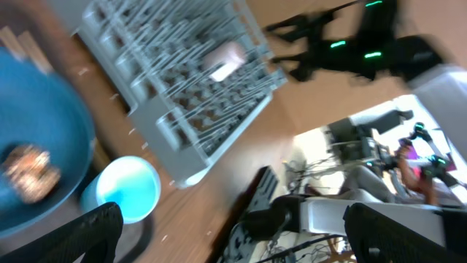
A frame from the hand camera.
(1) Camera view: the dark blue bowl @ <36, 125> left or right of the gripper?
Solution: Left.
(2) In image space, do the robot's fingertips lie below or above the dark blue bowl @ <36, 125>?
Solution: Below.
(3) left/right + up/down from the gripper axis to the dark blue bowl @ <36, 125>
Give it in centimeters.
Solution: 25.8 centimeters to the left, 5.4 centimeters down.
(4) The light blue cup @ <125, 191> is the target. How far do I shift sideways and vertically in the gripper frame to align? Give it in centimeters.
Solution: 15.6 centimeters to the left, 15.0 centimeters down.
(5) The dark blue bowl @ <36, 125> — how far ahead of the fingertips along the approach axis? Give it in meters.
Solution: 0.206 meters.
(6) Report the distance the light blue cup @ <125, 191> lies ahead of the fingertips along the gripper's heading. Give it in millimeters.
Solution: 192 millimeters.
